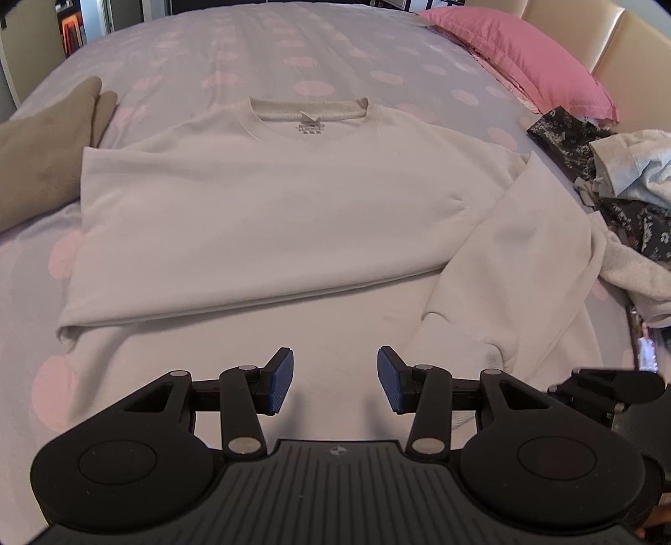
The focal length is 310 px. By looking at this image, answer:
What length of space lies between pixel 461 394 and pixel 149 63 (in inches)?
33.92

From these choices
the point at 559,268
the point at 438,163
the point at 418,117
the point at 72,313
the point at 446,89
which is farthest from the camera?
the point at 446,89

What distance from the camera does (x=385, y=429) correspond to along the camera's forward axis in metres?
0.213

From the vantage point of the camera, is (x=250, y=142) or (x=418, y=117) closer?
(x=250, y=142)

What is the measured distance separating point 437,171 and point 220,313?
30.6cm

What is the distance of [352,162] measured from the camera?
35.6 cm

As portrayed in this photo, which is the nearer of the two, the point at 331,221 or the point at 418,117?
the point at 331,221

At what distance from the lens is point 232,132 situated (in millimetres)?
354

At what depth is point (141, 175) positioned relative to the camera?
284 millimetres

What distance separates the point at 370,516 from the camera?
4.2cm

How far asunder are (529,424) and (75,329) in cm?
32.5

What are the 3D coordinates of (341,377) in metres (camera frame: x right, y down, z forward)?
(0.005, 0.075, 0.229)

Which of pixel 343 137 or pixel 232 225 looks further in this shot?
pixel 343 137

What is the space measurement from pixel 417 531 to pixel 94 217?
36.3 centimetres

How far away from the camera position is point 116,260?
24.7 centimetres

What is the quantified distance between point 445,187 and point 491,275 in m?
0.125

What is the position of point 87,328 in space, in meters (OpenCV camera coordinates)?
(-0.225, 0.045, 0.214)

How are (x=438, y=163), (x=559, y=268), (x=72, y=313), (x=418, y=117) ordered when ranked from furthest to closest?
(x=418, y=117)
(x=438, y=163)
(x=559, y=268)
(x=72, y=313)

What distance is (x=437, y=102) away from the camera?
519 mm

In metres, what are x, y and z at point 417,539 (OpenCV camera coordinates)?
(0.013, 0.042, 0.036)

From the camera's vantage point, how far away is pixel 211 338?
231 mm

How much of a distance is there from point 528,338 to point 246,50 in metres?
0.777

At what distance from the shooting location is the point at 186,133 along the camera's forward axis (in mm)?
339
